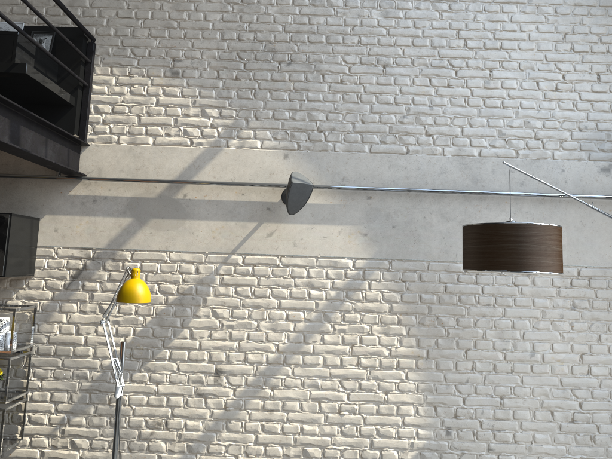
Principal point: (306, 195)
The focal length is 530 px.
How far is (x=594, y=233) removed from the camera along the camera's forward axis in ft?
12.7

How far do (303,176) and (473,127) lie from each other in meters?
1.36

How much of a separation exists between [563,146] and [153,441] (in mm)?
3665

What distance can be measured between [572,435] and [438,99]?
2.58 m

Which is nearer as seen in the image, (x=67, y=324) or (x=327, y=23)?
(x=67, y=324)

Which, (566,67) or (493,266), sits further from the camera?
(566,67)

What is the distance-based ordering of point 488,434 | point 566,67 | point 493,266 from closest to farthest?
point 493,266, point 488,434, point 566,67

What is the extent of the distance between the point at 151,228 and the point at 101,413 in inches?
52.5

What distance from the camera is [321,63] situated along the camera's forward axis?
160 inches

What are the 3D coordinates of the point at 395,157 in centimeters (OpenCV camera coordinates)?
(67, -28, 396)

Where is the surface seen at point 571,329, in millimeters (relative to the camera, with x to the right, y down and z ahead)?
(1908, 962, 3799)

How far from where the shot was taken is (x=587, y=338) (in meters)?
3.79

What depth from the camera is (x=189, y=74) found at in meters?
4.04

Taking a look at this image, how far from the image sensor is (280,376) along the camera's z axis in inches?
148

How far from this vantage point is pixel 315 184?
389cm

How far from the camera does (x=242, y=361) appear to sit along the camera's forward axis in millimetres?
3776

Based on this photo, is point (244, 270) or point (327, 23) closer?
point (244, 270)

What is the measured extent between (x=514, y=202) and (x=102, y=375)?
3229 millimetres

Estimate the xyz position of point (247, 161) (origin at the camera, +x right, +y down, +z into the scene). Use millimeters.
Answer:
(-440, -250, 3954)

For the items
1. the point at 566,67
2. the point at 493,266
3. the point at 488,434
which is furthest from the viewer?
the point at 566,67

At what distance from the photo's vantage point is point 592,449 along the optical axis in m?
3.69

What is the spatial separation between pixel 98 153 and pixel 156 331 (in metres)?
1.38

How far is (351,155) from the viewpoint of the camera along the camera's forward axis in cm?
396
